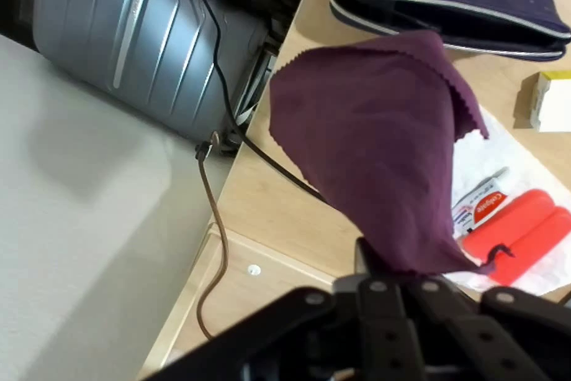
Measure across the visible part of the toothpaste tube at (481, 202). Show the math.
True span: about 3.6 cm
Edge pixels: (472, 191), (492, 215)
Apparent span = sqrt((492 - 472)^2 + (215 - 191)^2) = 31 px
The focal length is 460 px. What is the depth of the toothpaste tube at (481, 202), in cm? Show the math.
Distance = focal length * true span / apparent span = 460 * 3.6 / 31 = 53.4 cm
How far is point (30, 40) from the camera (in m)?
1.177
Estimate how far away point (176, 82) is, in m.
1.060
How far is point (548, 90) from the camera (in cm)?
42.2
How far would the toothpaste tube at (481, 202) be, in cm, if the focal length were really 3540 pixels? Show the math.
Distance = focal length * true span / apparent span = 3540 * 3.6 / 31 = 411.1 cm
